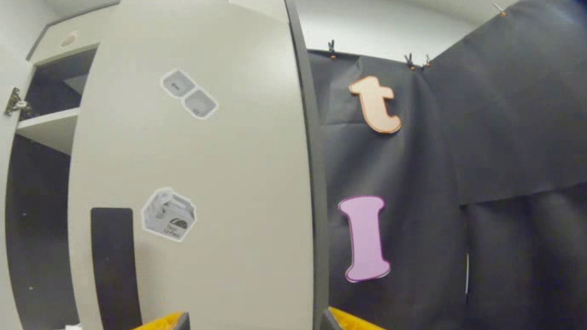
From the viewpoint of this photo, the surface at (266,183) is 30.3cm away.
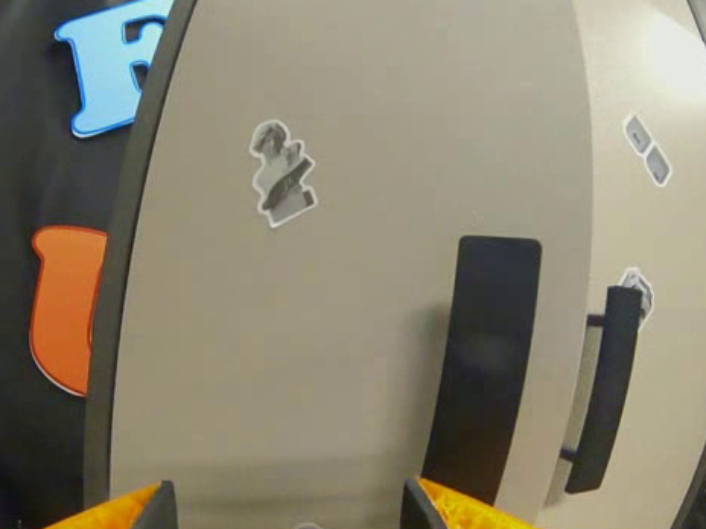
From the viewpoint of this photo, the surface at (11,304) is 60.7cm away.
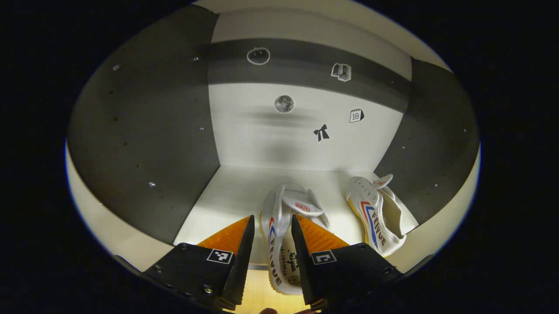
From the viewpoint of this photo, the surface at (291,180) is 32.0cm away.
